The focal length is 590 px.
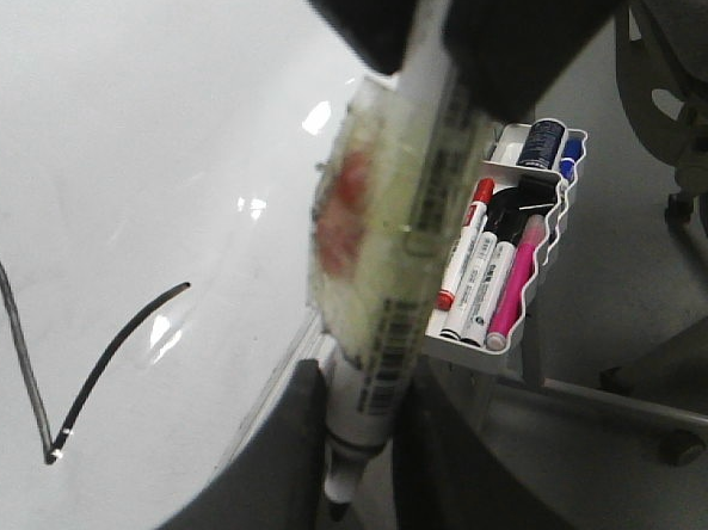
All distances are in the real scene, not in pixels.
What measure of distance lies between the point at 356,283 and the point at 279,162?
19.2 cm

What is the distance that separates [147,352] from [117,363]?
0.011 metres

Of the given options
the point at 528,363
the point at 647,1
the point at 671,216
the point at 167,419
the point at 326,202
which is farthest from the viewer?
the point at 671,216

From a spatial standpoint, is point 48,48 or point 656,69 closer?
point 48,48

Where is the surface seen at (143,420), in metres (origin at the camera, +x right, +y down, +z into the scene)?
(-0.073, 0.054, 0.211)

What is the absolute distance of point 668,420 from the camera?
3.433 feet

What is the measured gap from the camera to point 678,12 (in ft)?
1.805

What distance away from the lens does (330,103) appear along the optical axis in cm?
30.7

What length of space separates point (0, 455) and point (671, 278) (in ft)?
4.436

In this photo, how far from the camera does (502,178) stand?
21.27 inches

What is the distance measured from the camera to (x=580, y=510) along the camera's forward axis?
40.85 inches

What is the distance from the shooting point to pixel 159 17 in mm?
268

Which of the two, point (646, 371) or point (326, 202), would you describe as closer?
point (326, 202)

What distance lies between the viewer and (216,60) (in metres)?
0.278

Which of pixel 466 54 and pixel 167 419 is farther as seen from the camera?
pixel 167 419

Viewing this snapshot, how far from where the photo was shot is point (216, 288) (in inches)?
9.50

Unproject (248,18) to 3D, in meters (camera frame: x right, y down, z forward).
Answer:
(-0.053, -0.125, 0.296)

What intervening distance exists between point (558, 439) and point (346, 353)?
113.8 centimetres

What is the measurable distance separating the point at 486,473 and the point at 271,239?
19.6cm

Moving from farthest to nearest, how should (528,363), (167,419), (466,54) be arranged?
(528,363) → (167,419) → (466,54)

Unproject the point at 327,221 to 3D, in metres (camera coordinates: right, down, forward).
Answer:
(-0.005, -0.008, 0.101)

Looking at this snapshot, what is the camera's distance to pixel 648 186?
4.728ft

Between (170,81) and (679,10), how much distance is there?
1.677 feet
